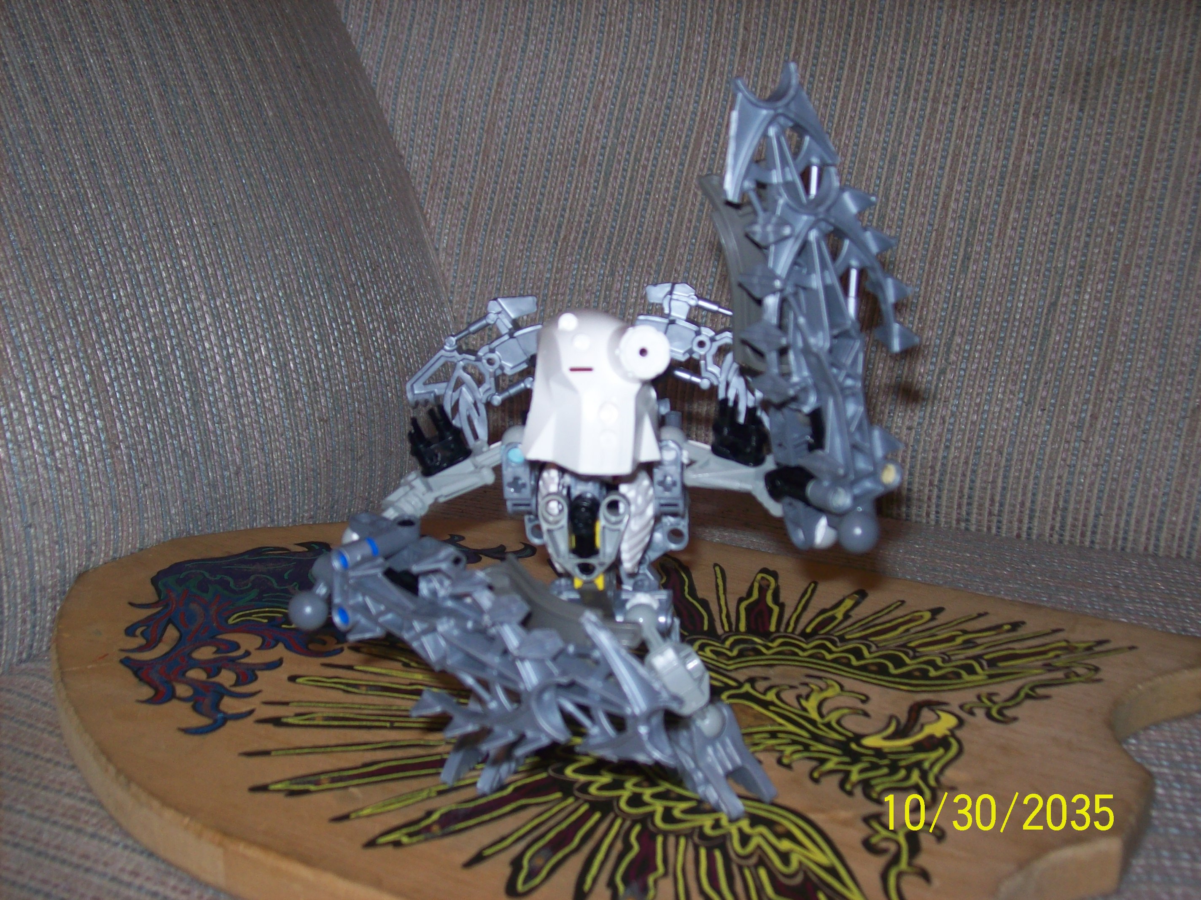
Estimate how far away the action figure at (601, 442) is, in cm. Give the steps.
Endpoints: (810, 104), (444, 784)
Physical size ≈ 19.7 cm
Apparent size = √((810 − 444)² + (784 − 104)²) = 772 px
Focal length ≈ 1560 px
Distance from the camera = focal length × physical size / apparent size = 1560 × 19.7 / 772 = 39.8 cm
